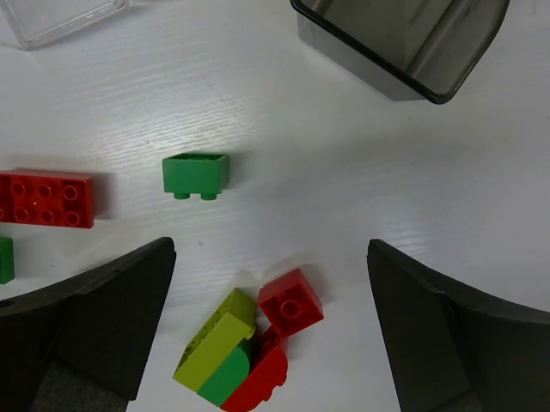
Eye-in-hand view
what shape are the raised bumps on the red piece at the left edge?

they're round, like little circles.

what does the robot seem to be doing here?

probably picking up or sorting toy bricks

Camera-to-green brick @ (3, 260) range (inches)?

The camera sees the green brick @ (3, 260) at a depth of 9.0 inches.

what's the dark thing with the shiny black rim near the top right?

it's an open, empty container.

Which is nearer in depth, pixel (394, 170) or pixel (391, 248)?

Comparing how far pixel (394, 170) and pixel (391, 248) are from the camera, the nearer is pixel (391, 248).

